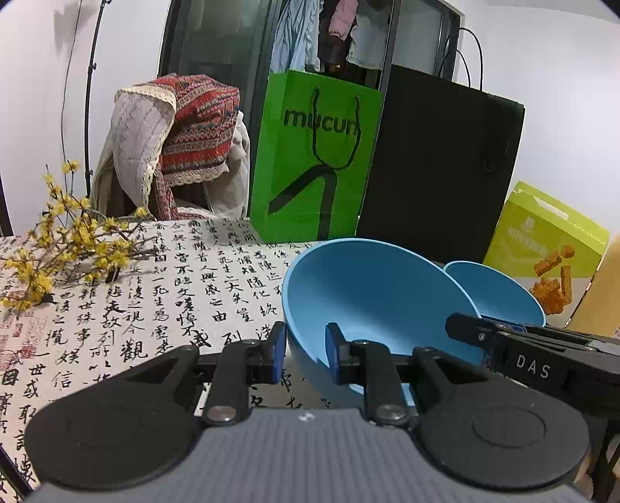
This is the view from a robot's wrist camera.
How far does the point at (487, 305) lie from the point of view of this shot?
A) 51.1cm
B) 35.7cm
B) 35.7cm
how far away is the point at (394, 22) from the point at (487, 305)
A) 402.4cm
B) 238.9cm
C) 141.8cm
B) 238.9cm
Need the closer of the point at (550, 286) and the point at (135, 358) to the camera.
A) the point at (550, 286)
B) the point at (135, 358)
B) the point at (135, 358)
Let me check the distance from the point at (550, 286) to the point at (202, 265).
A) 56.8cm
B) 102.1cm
A) 56.8cm
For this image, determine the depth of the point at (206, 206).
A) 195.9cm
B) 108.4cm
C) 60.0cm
B) 108.4cm
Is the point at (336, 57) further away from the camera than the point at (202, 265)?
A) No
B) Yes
B) Yes
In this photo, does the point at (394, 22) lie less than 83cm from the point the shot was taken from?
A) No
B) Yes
A) No
